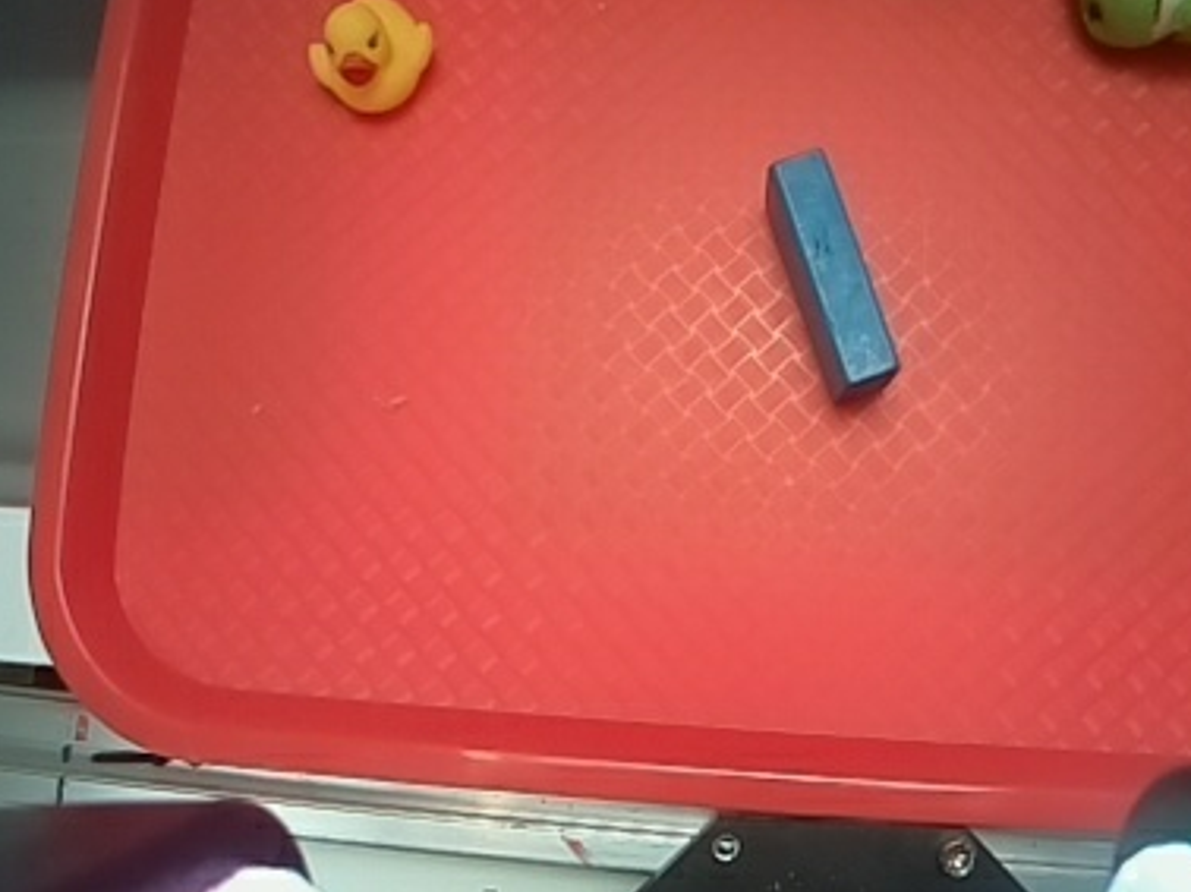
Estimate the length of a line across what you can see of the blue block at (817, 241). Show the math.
Real span ≈ 6.7 cm
Opposite edges: (789, 160), (870, 392)
Span in pixels = √((870 - 789)² + (392 - 160)²) = 246 px
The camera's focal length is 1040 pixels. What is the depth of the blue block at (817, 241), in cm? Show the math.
Distance = focal length × real span / span in pixels = 1040 × 6.7 / 246 = 28.3 cm
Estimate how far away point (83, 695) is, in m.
0.295
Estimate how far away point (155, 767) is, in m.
0.305
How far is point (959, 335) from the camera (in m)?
0.306
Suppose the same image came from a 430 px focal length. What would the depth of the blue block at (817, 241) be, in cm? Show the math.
Distance = focal length × real span / span in pixels = 430 × 6.7 / 246 = 11.7 cm
